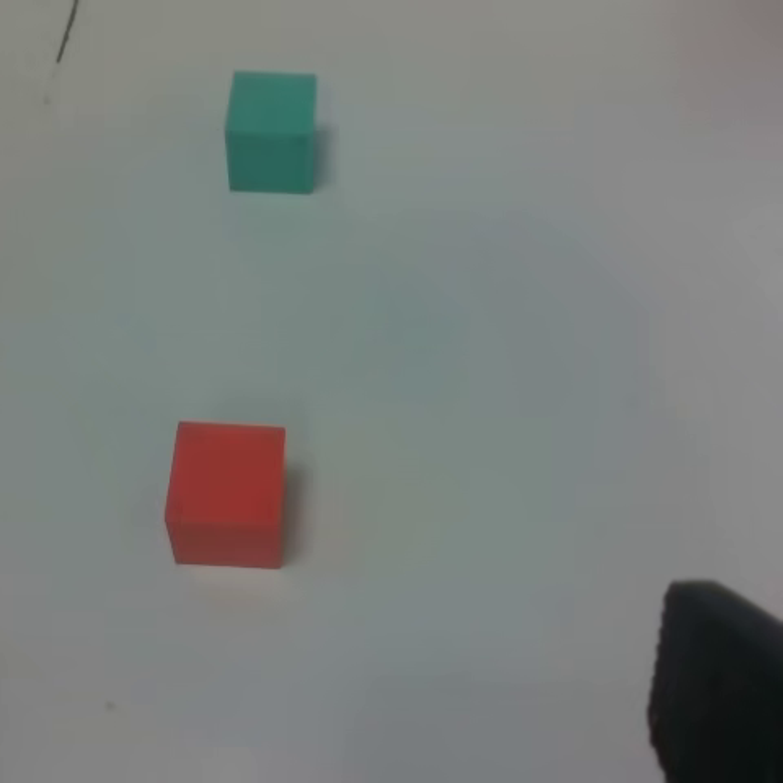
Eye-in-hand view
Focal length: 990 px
Is the teal cube located at column 273, row 132 more than 3 centimeters in width?
Yes

Which is the more distant of the red cube located at column 225, row 495 and the teal cube located at column 273, row 132?
The teal cube

